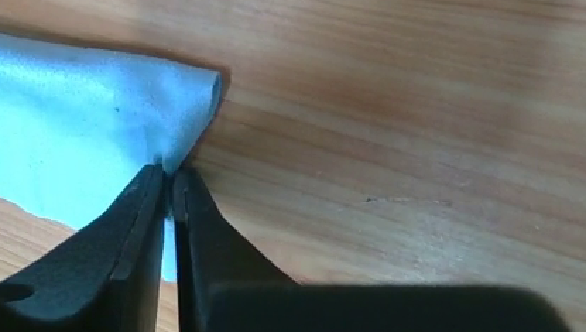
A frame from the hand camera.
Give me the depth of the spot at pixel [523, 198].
About 13 cm.
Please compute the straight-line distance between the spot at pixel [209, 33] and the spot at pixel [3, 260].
About 13 cm.
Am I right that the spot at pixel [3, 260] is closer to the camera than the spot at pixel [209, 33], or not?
Nope.
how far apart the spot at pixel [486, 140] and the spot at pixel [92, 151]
About 9 cm.
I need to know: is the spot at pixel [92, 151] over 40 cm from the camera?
Nope.
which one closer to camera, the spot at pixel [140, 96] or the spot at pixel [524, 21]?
The spot at pixel [524, 21].
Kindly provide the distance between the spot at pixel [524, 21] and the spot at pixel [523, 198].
About 4 cm.
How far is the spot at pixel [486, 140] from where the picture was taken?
About 12 cm.
